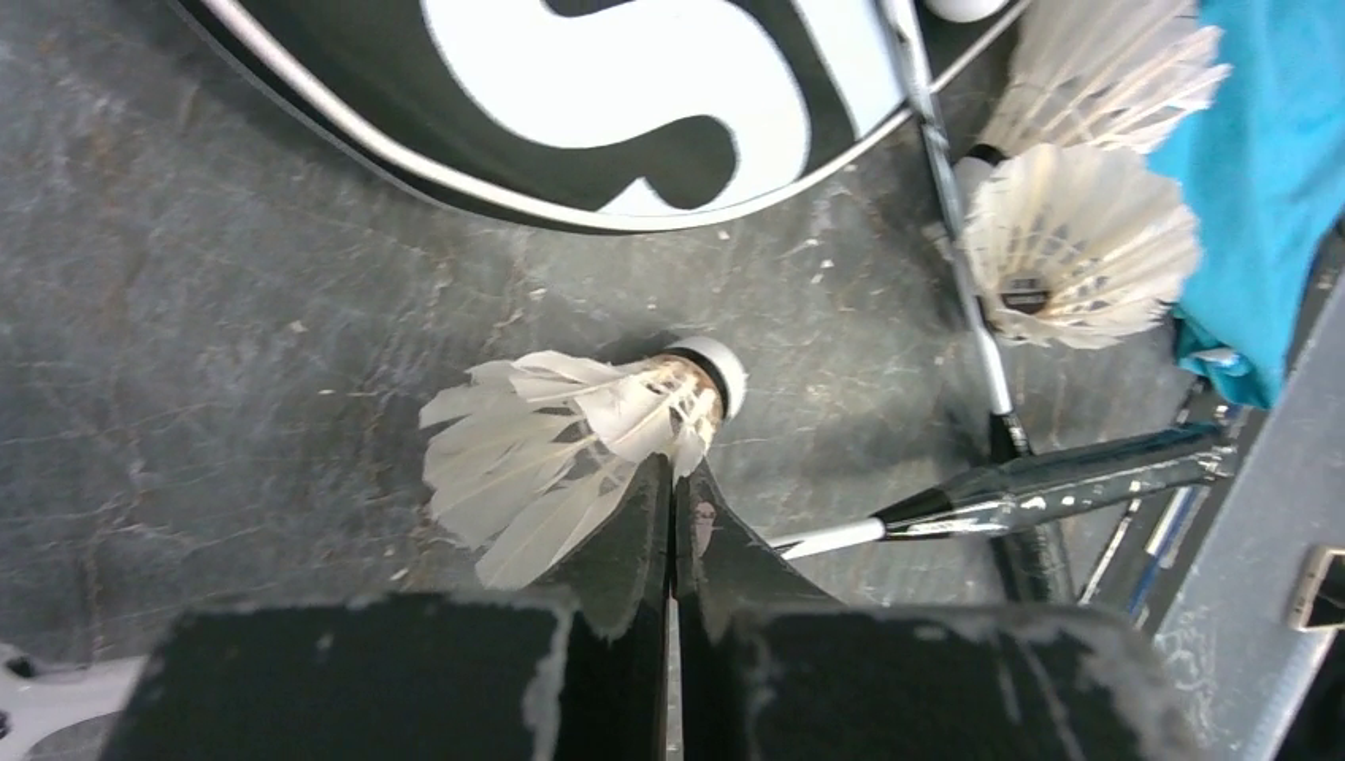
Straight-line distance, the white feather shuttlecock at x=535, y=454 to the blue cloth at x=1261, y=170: 37.6 cm.
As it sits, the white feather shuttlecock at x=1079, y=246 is 7.0 cm tall.
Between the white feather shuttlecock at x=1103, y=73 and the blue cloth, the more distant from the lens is the blue cloth.
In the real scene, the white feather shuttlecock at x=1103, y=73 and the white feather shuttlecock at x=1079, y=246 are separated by 5.3 cm, point to point.
